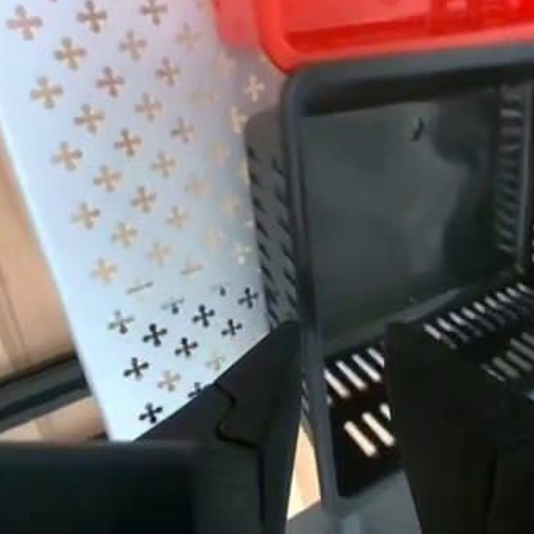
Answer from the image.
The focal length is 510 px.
The gripper's remaining advance to be level with the black basket seen at column 460, row 180 is 108 millimetres.
The off-center distance of the black basket seen at column 460, row 180 from the gripper centerline is 52 millimetres to the right.
To line the gripper up with the red basket seen at column 337, row 11, it should move 0 millimetres to the left and 71 millimetres up.
For the fingertips to be even with the red basket seen at column 337, row 11, the arm must advance 86 millimetres.
The vertical component of the black basket seen at column 460, row 180's offset from the gripper axis, in the wrist image, is 10 millimetres up.
